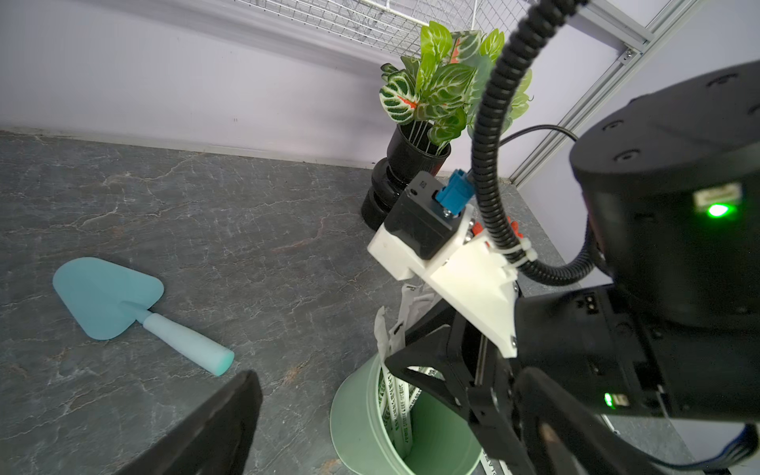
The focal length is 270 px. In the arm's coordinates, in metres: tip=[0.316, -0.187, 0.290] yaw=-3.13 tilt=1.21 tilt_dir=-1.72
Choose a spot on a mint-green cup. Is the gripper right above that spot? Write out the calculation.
Mint-green cup: at (370, 447)
Spot straight below the gripper: (288, 449)
Gap right in the image ≈ 0.053 m
Gap up in the image ≈ -0.005 m
Image right, in the arm's axes = (cos(yaw), sin(yaw)) = (cos(-3.13), sin(-3.13)) = (-1.000, -0.012)
Image up, in the arm's axes = (-sin(yaw), cos(yaw)) = (0.012, -1.000)
Move = gap right × image right + gap up × image up = 0.053 × (-1.000, -0.012) + (-0.005) × (0.012, -1.000) = (-0.053, 0.004) m
New position = tip + move = (0.316, -0.187) + (-0.053, 0.004) = (0.263, -0.183) m
Length of the move = √((-0.053)² + 0.004²) = 0.053 m
Lined up (within 0.02 m)? 0.053 ≥ 0.02, so no
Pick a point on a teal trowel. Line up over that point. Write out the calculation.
Teal trowel: at (109, 294)
Spot straight below the gripper: (288, 449)
Gap right in the image ≈ -0.224 m
Gap up in the image ≈ 0.126 m
Image right, in the arm's axes = (cos(yaw), sin(yaw)) = (cos(-3.13), sin(-3.13)) = (-1.000, -0.012)
Image up, in the arm's axes = (-sin(yaw), cos(yaw)) = (0.012, -1.000)
Move = gap right × image right + gap up × image up = -0.224 × (-1.000, -0.012) + 0.126 × (0.012, -1.000) = (0.226, -0.123) m
New position = tip + move = (0.316, -0.187) + (0.226, -0.123) = (0.542, -0.310) m
Length of the move = √(0.226² + (-0.123)²) = 0.257 m
Lined up before the move (within 0.02 m)? 0.257 ≥ 0.02, so no
